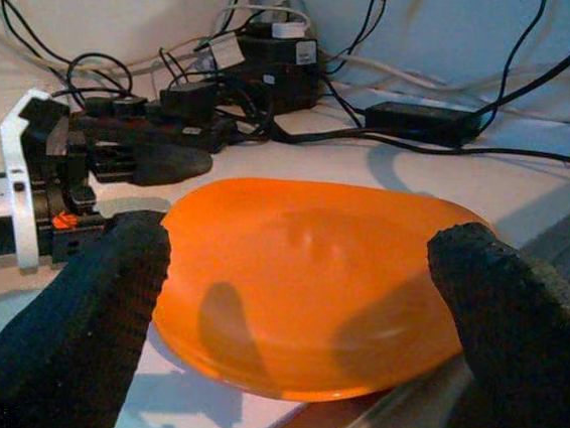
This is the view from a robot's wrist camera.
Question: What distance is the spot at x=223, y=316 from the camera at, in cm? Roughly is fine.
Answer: Around 23 centimeters.

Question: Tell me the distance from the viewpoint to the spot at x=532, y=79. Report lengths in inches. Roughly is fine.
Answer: Roughly 16 inches from the viewpoint.

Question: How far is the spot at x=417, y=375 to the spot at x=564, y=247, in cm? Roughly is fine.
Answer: Around 19 centimeters, point to point.

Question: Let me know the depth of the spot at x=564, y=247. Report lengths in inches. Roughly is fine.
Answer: The spot at x=564, y=247 sits about 12 inches away.

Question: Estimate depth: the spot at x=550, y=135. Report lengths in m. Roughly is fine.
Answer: Looks like 0.42 meters.

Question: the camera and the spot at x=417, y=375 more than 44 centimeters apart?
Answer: No

